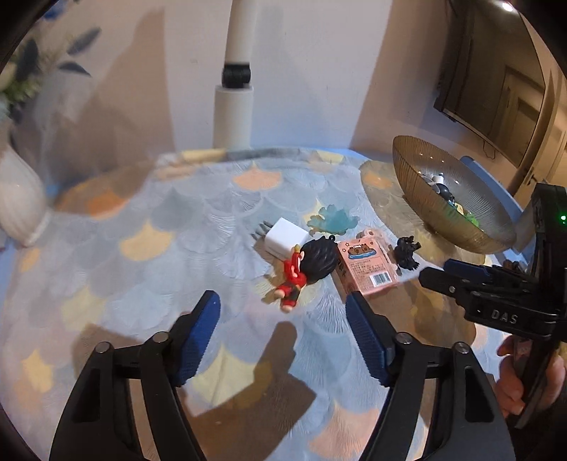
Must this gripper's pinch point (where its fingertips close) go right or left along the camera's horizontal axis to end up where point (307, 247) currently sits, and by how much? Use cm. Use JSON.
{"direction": "right", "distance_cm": 2.1}

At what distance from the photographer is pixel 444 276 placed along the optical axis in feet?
0.45

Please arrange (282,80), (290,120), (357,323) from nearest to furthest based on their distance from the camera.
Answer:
(357,323), (282,80), (290,120)

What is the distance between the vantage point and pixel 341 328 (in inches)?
6.10

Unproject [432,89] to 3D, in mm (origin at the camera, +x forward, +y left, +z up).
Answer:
(310, -336, 326)

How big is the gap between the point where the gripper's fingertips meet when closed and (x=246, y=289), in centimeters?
4.5

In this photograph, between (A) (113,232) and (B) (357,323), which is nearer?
(B) (357,323)

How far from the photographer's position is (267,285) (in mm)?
172

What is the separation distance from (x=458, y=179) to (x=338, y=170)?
0.28 m

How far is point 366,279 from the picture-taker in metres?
0.17

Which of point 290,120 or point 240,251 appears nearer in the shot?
point 240,251

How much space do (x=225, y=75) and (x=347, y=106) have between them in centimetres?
23.6

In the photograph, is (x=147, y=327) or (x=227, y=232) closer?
(x=147, y=327)

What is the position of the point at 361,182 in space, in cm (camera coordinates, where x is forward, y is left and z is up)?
(29.0, -11.5, 7.7)

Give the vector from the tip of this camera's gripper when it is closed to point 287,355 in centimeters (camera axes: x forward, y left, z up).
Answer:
(0.6, -0.5, -4.8)

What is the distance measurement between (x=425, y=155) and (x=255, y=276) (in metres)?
0.35

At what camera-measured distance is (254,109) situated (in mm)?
291

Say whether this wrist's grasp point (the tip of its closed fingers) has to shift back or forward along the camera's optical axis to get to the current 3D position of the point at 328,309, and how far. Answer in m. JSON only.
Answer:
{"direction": "forward", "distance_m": 0.035}

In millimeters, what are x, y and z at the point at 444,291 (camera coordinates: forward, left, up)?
(133, -130, -43)

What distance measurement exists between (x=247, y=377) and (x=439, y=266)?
0.780 feet

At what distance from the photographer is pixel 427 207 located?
0.21 m

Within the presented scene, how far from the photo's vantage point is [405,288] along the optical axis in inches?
7.34

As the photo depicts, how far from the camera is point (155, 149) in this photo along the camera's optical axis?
0.925 feet

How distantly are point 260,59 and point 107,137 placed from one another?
0.26 metres

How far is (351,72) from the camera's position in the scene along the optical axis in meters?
0.27

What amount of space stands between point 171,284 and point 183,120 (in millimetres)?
245

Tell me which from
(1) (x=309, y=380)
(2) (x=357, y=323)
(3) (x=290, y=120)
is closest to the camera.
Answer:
(2) (x=357, y=323)
